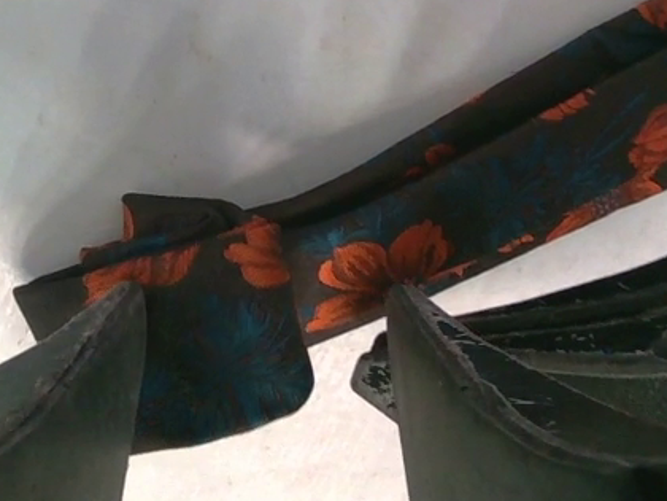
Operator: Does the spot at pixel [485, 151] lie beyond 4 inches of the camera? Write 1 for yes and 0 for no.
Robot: 1
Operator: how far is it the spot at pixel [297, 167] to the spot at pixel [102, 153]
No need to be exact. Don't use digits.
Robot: two inches
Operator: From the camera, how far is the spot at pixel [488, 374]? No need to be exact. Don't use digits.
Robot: four inches
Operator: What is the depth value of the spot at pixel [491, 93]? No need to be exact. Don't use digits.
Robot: seven inches
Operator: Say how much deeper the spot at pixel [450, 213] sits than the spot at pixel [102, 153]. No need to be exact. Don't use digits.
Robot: one inch
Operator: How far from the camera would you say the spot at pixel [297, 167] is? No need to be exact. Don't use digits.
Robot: seven inches
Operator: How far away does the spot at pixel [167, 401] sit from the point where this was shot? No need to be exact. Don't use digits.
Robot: six inches
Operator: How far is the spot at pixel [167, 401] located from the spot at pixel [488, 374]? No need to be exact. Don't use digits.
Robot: four inches
